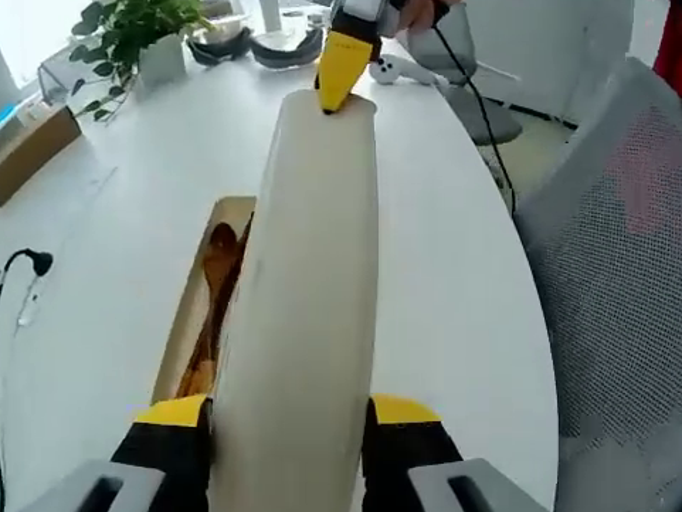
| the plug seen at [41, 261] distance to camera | 24.7 cm |
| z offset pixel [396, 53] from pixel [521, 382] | 45.6 cm |
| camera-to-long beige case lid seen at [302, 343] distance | 9.8 cm |
